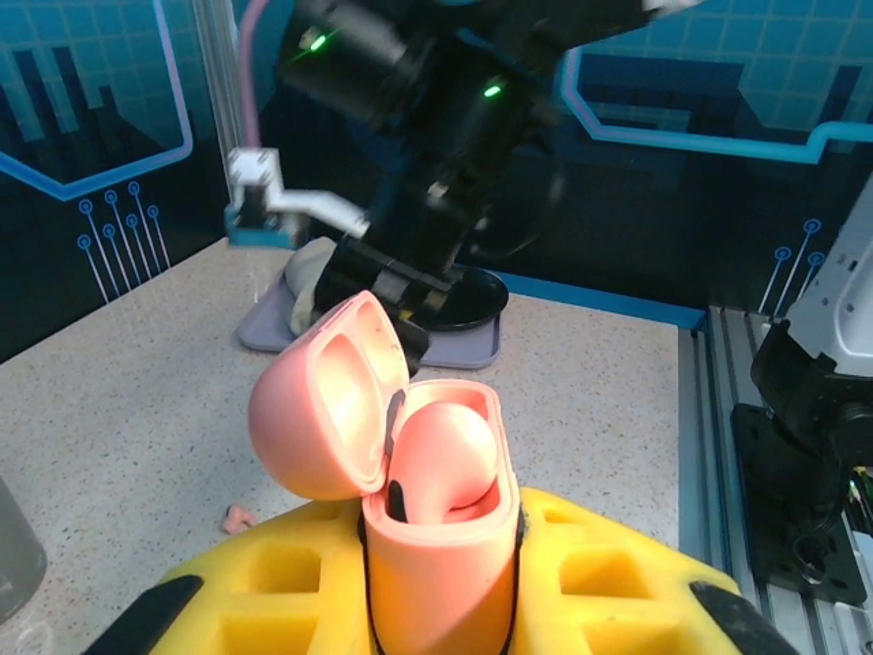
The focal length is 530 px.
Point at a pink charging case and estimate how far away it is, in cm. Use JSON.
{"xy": [445, 546], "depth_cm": 6.2}
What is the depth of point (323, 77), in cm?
24.8
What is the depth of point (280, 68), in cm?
25.0
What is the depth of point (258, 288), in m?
0.73
